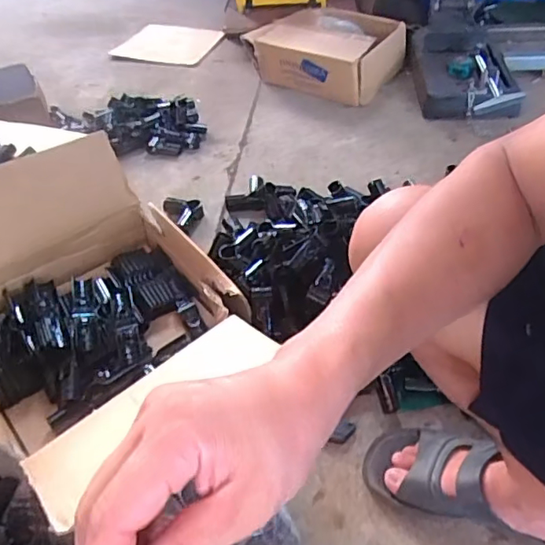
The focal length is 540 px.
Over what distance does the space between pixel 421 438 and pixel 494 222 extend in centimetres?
46.5

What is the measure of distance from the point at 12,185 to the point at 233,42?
3.492 ft

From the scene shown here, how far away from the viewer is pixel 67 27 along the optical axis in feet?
6.668

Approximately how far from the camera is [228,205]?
1.112m

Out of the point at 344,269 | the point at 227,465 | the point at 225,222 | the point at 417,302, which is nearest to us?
the point at 227,465

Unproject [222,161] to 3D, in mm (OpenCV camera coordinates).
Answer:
(-114, -262, 1254)

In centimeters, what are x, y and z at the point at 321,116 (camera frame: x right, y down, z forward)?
(12.3, -39.8, 132.5)

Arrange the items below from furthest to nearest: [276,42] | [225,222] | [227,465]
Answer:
[276,42] → [225,222] → [227,465]

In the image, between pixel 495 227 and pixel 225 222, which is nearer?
pixel 495 227

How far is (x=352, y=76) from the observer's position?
132.6 cm

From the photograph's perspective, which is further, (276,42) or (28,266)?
(276,42)

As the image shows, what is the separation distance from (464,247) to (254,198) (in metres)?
0.782

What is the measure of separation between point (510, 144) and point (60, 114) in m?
1.317

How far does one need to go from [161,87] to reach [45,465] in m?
1.140

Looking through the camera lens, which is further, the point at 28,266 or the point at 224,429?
the point at 28,266

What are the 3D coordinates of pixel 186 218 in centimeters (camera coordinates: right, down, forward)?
(-16.8, -11.2, 109.4)

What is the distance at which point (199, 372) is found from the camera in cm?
75.3

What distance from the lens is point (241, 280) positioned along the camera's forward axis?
0.877 m

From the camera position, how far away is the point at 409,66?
1.462m

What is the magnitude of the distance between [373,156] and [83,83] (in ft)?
3.191

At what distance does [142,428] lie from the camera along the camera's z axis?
0.881ft

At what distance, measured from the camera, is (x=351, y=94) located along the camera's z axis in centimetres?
134.7

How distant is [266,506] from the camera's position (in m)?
0.266
